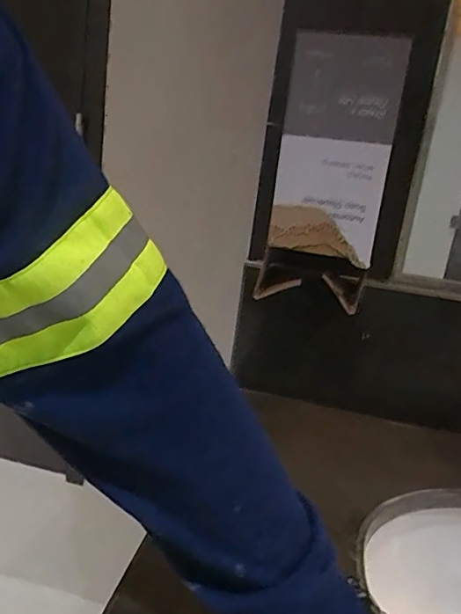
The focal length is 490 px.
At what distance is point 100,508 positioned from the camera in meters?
1.20

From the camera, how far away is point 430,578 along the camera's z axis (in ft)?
2.04

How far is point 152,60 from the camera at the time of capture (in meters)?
0.92

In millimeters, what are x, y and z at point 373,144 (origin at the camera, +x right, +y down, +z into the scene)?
(148, -168, 507)

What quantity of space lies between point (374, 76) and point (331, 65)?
50 mm

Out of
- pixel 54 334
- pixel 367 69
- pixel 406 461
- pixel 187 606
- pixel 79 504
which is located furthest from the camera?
pixel 79 504

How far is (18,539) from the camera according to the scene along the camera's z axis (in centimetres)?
129.4

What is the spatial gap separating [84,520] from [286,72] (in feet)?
3.72

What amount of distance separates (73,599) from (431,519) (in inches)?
40.89

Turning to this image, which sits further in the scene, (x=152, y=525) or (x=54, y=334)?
(x=152, y=525)

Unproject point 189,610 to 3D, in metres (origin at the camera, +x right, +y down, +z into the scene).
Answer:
(-0.030, 0.225, 0.364)

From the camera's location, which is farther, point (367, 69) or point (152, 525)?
point (367, 69)

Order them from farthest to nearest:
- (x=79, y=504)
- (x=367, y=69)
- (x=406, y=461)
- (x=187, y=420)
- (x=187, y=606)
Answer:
(x=79, y=504) → (x=406, y=461) → (x=367, y=69) → (x=187, y=606) → (x=187, y=420)

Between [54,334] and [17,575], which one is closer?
[54,334]

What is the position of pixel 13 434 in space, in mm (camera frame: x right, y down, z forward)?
(-556, 328, 1258)

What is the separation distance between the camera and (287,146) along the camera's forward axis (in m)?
0.55

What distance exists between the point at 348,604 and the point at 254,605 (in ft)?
0.19

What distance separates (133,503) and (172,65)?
0.84m

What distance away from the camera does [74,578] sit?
1266 millimetres

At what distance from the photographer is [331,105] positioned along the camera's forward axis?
1.711 ft

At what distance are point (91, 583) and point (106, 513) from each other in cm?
21.4

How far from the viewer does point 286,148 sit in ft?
1.81

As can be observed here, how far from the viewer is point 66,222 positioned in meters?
0.21
